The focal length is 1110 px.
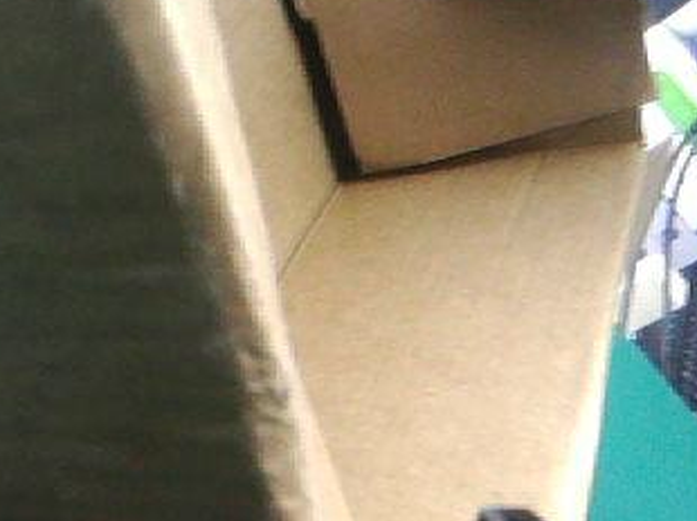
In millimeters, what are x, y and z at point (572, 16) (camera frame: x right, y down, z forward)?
(60, -67, 319)

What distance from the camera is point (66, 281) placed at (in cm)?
9.6

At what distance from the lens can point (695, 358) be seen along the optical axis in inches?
47.17

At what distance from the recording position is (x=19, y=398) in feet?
0.346

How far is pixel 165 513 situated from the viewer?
0.107m

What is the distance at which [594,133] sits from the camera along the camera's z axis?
335 millimetres

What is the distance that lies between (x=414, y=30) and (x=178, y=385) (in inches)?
9.91

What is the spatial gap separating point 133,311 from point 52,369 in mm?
12

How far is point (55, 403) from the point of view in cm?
10.4

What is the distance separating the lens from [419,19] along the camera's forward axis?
1.092ft

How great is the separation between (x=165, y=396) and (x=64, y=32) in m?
0.034

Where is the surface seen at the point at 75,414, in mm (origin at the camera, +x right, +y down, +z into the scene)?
(-26, 15, 104)

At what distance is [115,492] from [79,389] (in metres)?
0.012

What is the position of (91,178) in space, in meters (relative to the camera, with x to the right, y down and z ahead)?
(-0.021, -0.007, 0.090)

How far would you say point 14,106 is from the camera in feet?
0.292

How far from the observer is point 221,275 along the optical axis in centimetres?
9.2

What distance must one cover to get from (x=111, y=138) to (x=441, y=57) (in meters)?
0.258
